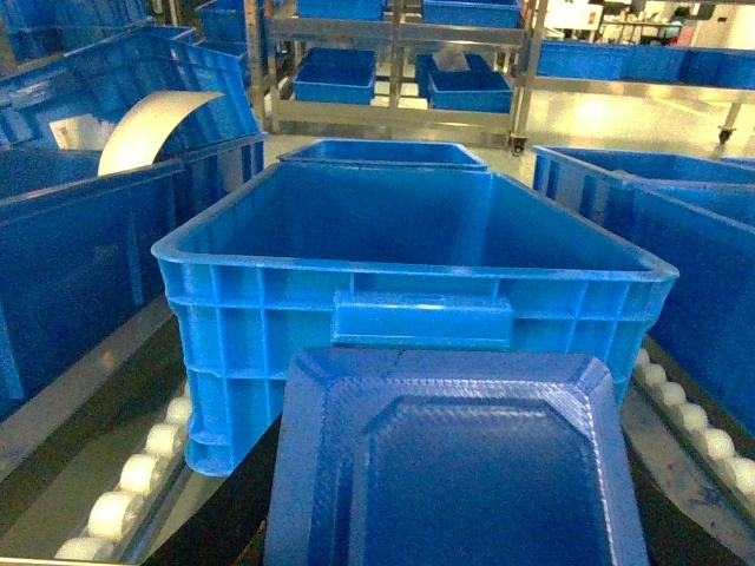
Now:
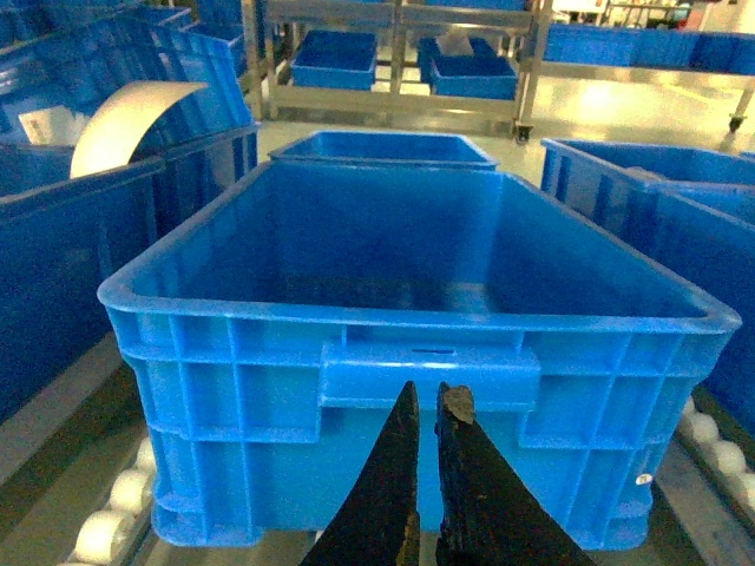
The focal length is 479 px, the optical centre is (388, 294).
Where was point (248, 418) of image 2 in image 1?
[271, 358]
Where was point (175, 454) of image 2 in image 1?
[208, 393]
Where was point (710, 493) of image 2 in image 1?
[670, 437]
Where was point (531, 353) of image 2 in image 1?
[505, 299]
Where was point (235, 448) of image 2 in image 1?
[260, 387]
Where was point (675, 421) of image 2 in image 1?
[631, 364]
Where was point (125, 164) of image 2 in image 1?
[150, 164]
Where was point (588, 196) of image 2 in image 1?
[574, 196]
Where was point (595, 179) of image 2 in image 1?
[580, 180]
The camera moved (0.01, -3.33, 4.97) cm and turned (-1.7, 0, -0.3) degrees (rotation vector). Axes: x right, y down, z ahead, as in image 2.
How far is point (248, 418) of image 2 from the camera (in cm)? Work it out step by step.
In image 1: (271, 358)
Lens distortion: small
Without the rotation = (271, 358) rotated by (1.7, 0, 0.3) degrees = (271, 343)
Parallax in y = 343 - 418 = -75 px
Pixels from centre = 343 - 294 = 49 px
Depth = (focal length × move down - pixels from centre × move ahead) / parallax = (479 × (-3.33) - 49 × 4.97) / (-75) = (-1595.07 - 243.53) / (-75) = -1838.6 / (-75) = 24.5 cm
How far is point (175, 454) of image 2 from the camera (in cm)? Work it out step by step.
In image 1: (208, 393)
Lens distortion: small
Without the rotation = (208, 393) rotated by (1.7, 0, 0.3) degrees = (209, 377)
Parallax in y = 377 - 454 = -77 px
Pixels from centre = 377 - 294 = 83 px
Depth = (focal length × move down - pixels from centre × move ahead) / parallax = (479 × (-3.33) - 83 × 4.97) / (-77) = (-1595.07 - 412.51) / (-77) = -2007.58 / (-77) = 26.1 cm
